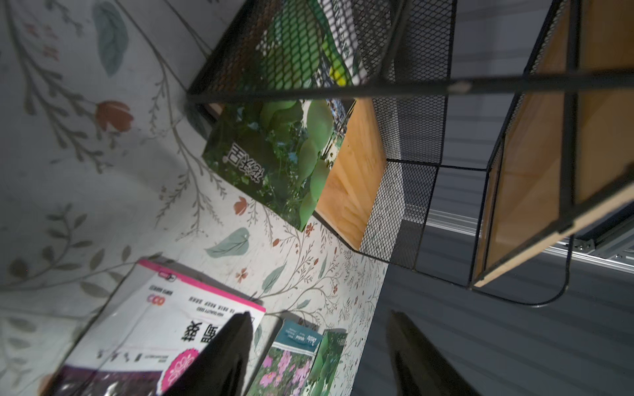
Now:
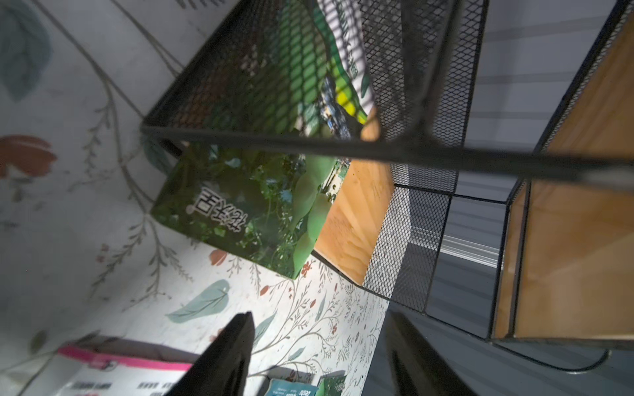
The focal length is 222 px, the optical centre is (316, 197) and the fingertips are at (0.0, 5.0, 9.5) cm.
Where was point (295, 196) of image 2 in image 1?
[300, 158]
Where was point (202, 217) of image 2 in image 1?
[233, 167]
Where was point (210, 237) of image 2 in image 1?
[239, 183]
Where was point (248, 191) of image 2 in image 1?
[264, 150]
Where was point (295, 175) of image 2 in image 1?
[299, 141]
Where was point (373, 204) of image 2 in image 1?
[367, 175]
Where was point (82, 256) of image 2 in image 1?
[149, 194]
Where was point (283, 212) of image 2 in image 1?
[291, 171]
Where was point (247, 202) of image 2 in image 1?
[263, 158]
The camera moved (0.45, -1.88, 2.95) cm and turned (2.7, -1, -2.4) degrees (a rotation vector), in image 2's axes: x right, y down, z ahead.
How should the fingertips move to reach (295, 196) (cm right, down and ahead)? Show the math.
Match in image 1: (300, 158)
Lens distortion: small, but non-square pixels can throw off triangulation
Estimated depth ≈ 13.7 cm
Right of the camera = (x − centre x) × depth ÷ focal length = (295 − 316) × 13.7 ÷ 222 = -1.3 cm
Down from the camera = (y − centre y) × depth ÷ focal length = (196 − 197) × 13.7 ÷ 222 = -0.1 cm
From the fingertips = (right, down, depth) − fingertips = (-1.3, -0.1, 13.7) − (0.0, 5.0, 9.5) = (-1.3, -5.1, 4.2) cm
Between the fingers? no
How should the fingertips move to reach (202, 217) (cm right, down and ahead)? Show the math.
Match in image 1: (233, 167)
Lens distortion: small, but non-square pixels can throw off triangulation
Estimated depth ≈ 8.9 cm
Right of the camera = (x − centre x) × depth ÷ focal length = (202 − 316) × 8.9 ÷ 222 = -4.6 cm
Down from the camera = (y − centre y) × depth ÷ focal length = (217 − 197) × 8.9 ÷ 222 = 0.8 cm
From the fingertips = (right, down, depth) − fingertips = (-4.6, 0.8, 8.9) − (0.0, 5.0, 9.5) = (-4.6, -4.2, -0.6) cm
Between the fingers? no
